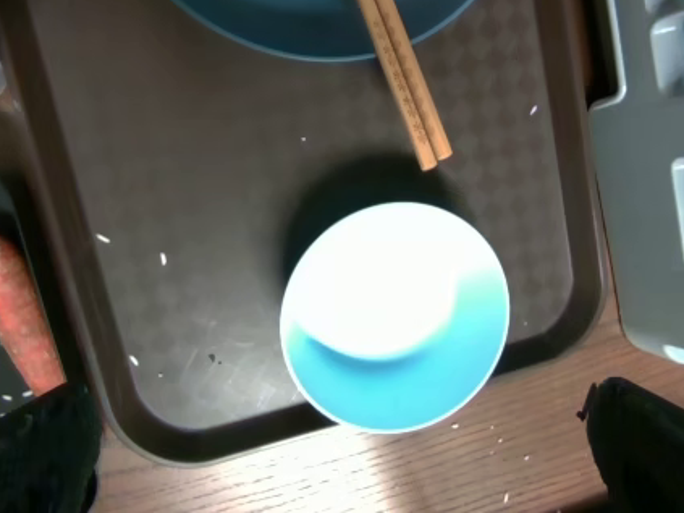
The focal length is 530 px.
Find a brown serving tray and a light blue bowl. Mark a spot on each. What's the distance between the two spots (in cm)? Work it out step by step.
Brown serving tray: pixel (211, 146), depth ≈ 28.2 cm
Light blue bowl: pixel (393, 394), depth ≈ 29.3 cm
Difference across the image ≈ 16.9 cm
Depth difference = 29.3 - 28.2 = 1.1 cm
Distance = √(difference across the image² + depth difference²) = √(16.9² + 1.1²) = 16.9 cm
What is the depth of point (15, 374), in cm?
27.6
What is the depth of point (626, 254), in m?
0.323
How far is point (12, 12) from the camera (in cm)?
25.3
